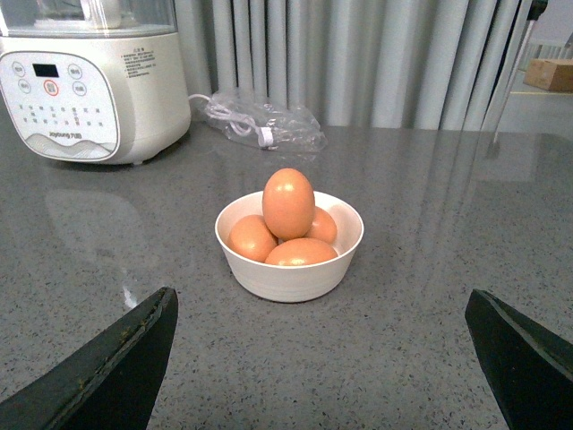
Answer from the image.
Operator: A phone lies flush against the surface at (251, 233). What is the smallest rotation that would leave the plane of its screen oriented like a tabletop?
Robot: ~11°
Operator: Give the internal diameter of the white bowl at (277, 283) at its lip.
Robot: ~4.4 inches
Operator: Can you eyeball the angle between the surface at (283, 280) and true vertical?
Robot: ~16°
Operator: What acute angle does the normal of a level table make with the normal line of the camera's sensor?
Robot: ~60°
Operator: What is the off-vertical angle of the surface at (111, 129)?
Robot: ~2°
